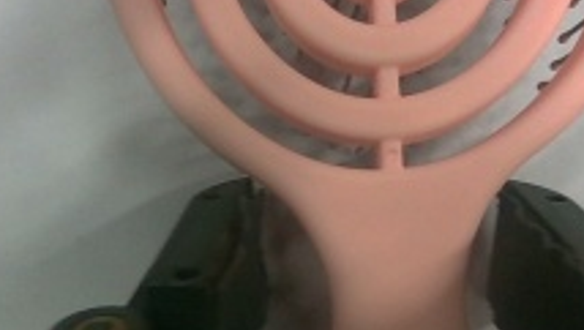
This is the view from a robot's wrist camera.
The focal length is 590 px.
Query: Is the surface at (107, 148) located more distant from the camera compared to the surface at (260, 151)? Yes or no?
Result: Yes
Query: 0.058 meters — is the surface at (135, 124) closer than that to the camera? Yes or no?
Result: No
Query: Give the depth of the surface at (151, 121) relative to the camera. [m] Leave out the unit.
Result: 0.110
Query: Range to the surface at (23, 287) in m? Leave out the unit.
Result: 0.108
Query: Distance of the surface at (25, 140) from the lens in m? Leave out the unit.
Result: 0.111
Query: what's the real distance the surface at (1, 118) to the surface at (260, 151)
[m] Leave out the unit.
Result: 0.062
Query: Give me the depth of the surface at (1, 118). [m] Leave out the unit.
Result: 0.112
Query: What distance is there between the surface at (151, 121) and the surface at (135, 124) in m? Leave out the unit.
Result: 0.003
